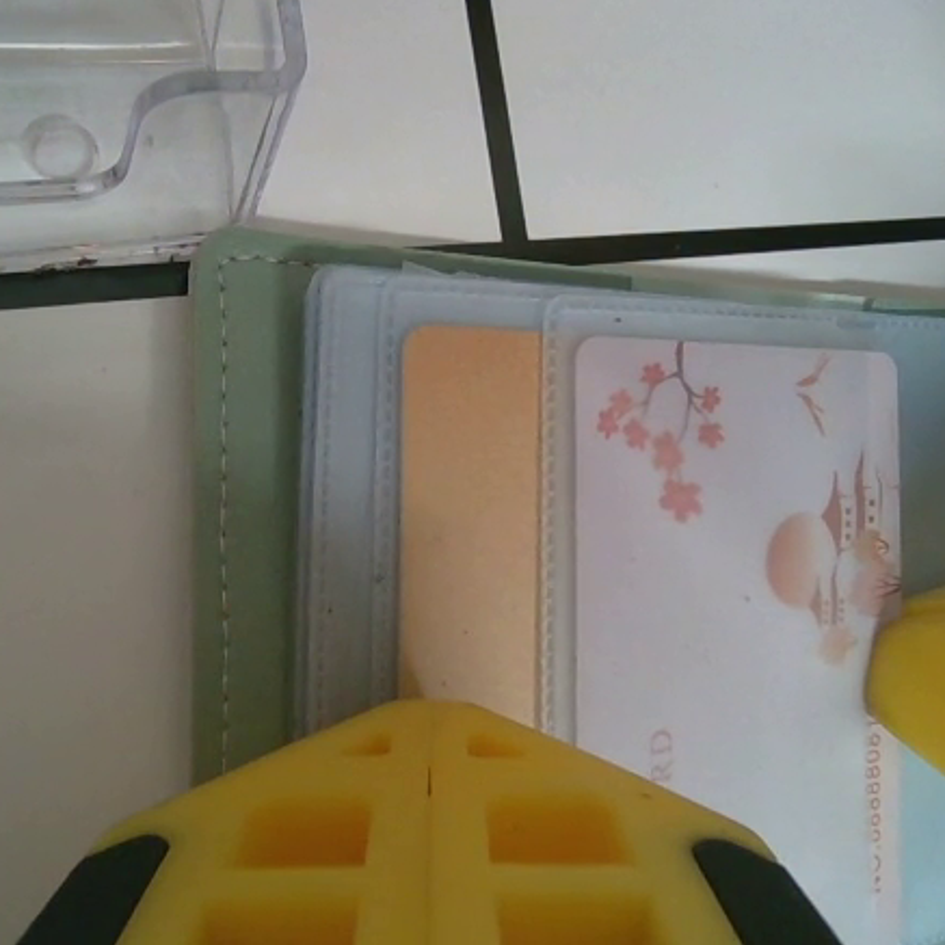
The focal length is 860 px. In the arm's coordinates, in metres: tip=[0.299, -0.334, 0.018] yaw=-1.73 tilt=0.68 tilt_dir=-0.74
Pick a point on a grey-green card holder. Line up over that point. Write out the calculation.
Grey-green card holder: pixel (241, 539)
Going straight down, the gripper lands at: (392, 723)
Error right in the image ≈ -0.019 m
Error up in the image ≈ 0.023 m
Image right, in the arm's axes = (cos(yaw), sin(yaw)) = (cos(-1.73), sin(-1.73)) = (-0.159, -0.987)
Image up, in the arm's axes = (-sin(yaw), cos(yaw)) = (0.987, -0.159)
Move = error right · image right + error up · image up = -0.019 · (-0.159, -0.987) + 0.023 · (0.987, -0.159) = (0.026, 0.015) m
Target = tip + move = (0.299, -0.334) + (0.026, 0.015) = (0.325, -0.319) m
Length of the move = √(0.026² + 0.015²) = 0.030 m
Lined up before the move (within 0.02 m)? 0.030 ≥ 0.02, so no
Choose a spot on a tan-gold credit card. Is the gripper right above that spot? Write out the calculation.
Tan-gold credit card: pixel (472, 496)
Going straight down, the gripper lands at: (392, 723)
Error right in the image ≈ 0.005 m
Error up in the image ≈ 0.028 m
Image right, in the arm's axes = (cos(yaw), sin(yaw)) = (cos(-1.73), sin(-1.73)) = (-0.159, -0.987)
Image up, in the arm's axes = (-sin(yaw), cos(yaw)) = (0.987, -0.159)
Move = error right · image right + error up · image up = 0.005 · (-0.159, -0.987) + 0.028 · (0.987, -0.159) = (0.027, -0.009) m
Target = tip + move = (0.299, -0.334) + (0.027, -0.009) = (0.326, -0.343) m
Length of the move = √(0.027² + (-0.009)²) = 0.028 m
Lined up (within 0.02 m)? 0.028 ≥ 0.02, so no
